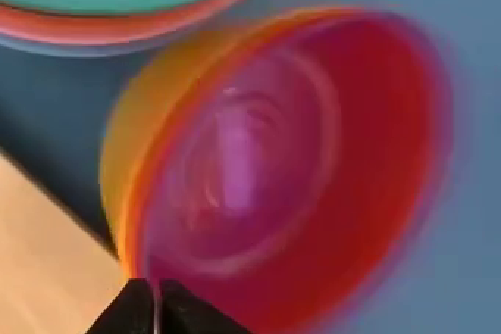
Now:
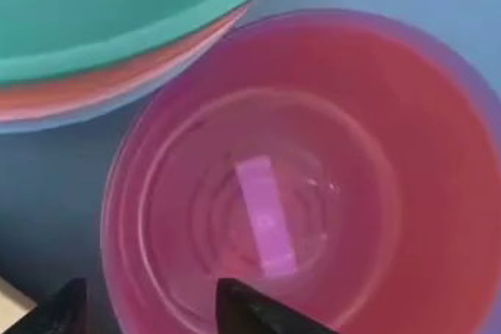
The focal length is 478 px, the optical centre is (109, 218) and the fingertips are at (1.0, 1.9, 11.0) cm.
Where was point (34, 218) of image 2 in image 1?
[53, 134]
